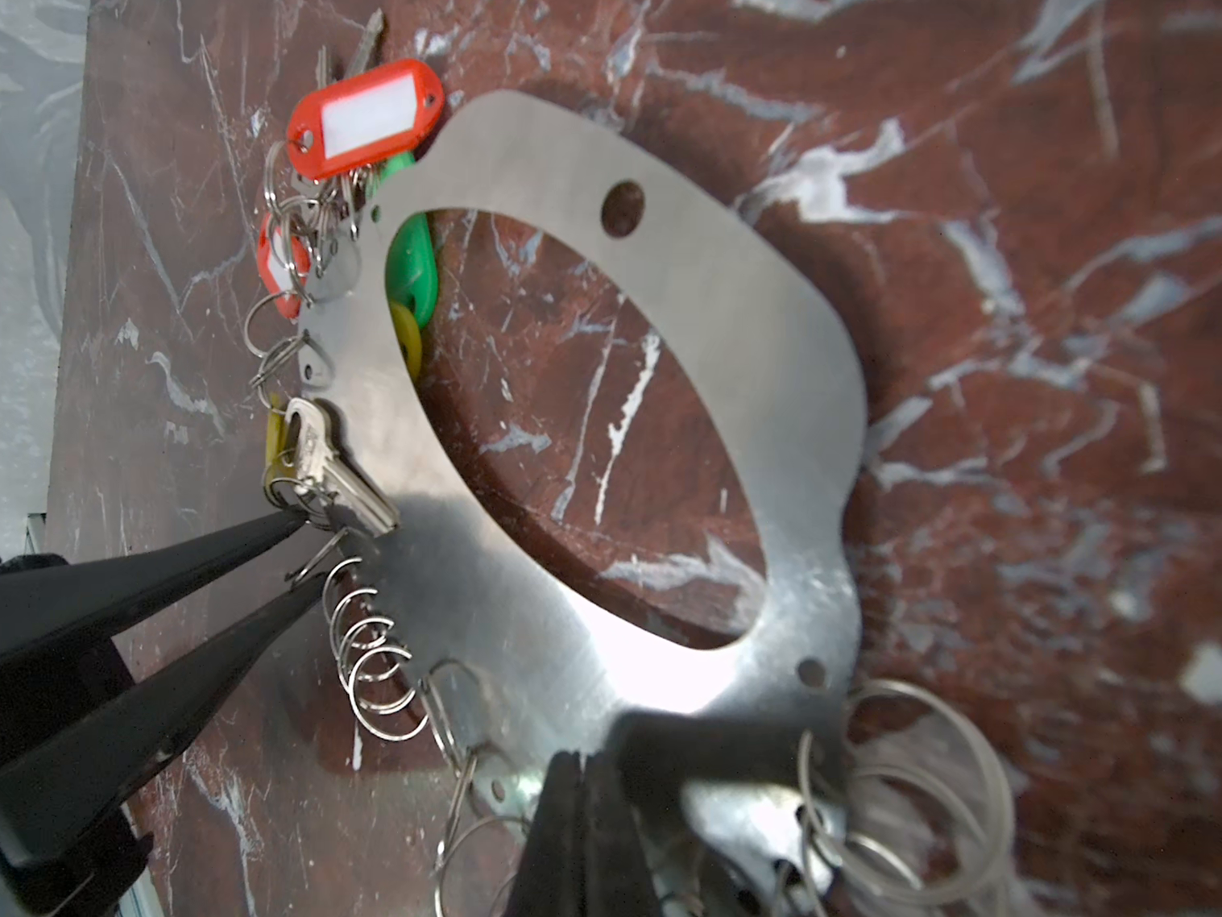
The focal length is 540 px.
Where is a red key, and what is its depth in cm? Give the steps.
Position in the image: (361, 121)
Edge pixels: (350, 78), (379, 161)
Span in the image = √((379 − 350)² + (161 − 78)²) = 88 px
Real span ≈ 2.4 cm
Distance from the camera = focal length × real span ÷ span in the image = 540 × 2.4 ÷ 88 = 14.7 cm
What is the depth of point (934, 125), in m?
0.073
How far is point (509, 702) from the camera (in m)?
0.115
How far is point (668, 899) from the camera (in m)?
0.093
